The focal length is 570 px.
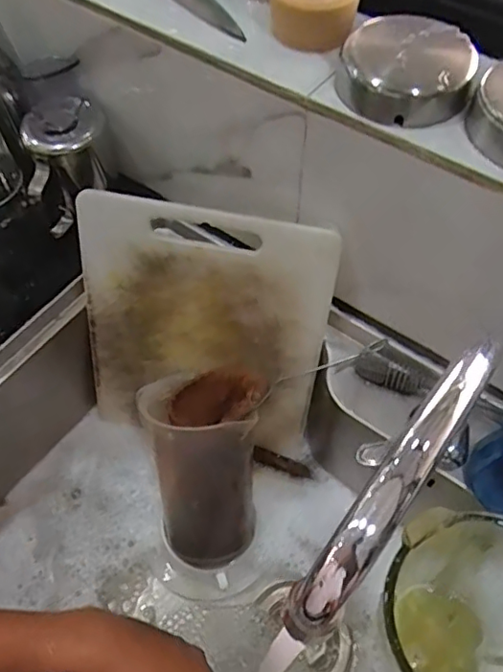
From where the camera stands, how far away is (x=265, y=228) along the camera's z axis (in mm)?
521

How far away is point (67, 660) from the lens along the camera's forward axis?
1.275 feet

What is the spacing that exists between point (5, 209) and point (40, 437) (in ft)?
0.94

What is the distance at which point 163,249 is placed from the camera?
554 millimetres

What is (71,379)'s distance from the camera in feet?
2.26

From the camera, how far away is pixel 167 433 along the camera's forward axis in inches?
21.07

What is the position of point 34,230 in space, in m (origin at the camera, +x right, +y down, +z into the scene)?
(-0.237, -0.115, 0.620)

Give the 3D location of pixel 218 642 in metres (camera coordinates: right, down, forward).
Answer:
(-0.034, 0.315, 0.583)

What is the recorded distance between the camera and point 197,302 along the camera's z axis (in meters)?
0.58

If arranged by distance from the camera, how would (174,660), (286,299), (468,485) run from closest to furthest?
(174,660)
(468,485)
(286,299)

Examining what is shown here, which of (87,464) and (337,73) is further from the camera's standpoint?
(87,464)

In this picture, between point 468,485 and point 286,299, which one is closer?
point 468,485

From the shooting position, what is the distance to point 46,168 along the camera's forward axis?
1.904 feet

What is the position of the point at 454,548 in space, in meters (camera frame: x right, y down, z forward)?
(0.181, 0.190, 0.511)

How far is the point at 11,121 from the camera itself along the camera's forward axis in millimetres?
671

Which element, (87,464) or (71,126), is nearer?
(71,126)

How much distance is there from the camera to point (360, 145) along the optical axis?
0.49 metres

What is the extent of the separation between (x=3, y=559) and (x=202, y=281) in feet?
1.22

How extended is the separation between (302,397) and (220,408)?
0.309 feet

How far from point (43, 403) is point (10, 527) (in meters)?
0.15

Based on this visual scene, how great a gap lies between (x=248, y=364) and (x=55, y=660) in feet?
1.06

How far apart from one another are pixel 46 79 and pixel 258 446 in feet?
1.51

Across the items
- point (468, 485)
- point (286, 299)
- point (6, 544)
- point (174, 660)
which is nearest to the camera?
point (174, 660)
